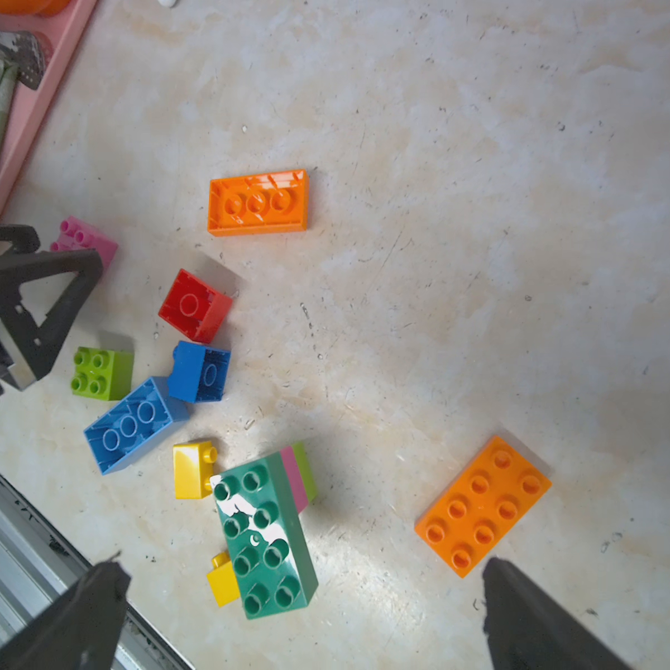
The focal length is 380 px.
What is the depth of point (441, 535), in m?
0.191
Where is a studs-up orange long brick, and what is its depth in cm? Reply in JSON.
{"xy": [499, 484], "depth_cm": 18.5}
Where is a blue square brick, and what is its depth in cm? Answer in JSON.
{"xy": [198, 375], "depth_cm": 21.5}
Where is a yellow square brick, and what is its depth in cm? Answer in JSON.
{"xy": [195, 454], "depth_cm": 23.1}
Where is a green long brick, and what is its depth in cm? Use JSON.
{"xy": [250, 489], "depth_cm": 17.0}
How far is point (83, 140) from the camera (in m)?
0.290
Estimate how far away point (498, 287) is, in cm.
19.8
